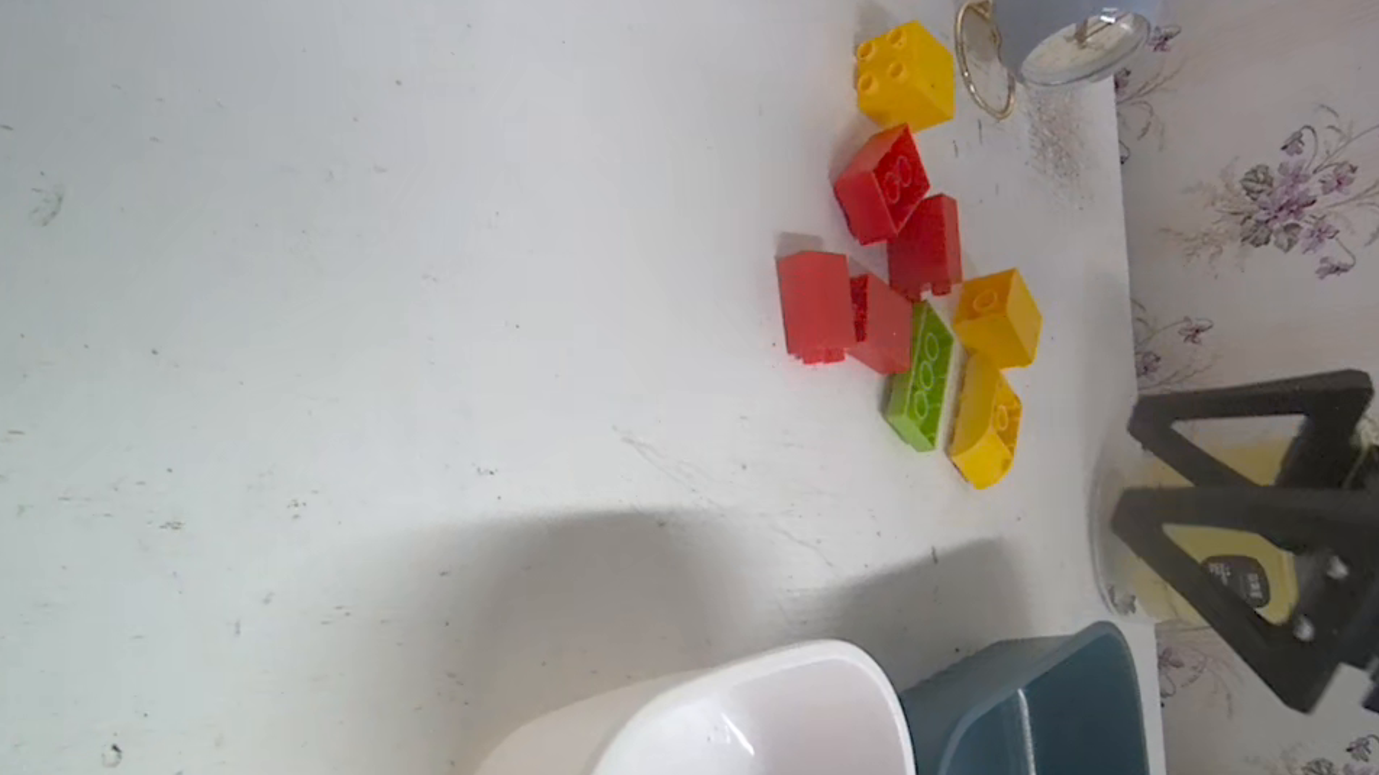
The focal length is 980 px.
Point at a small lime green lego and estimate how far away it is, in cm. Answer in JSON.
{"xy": [920, 386], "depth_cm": 47.9}
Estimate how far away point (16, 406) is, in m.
0.204
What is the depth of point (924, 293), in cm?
51.1
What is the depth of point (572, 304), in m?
0.324
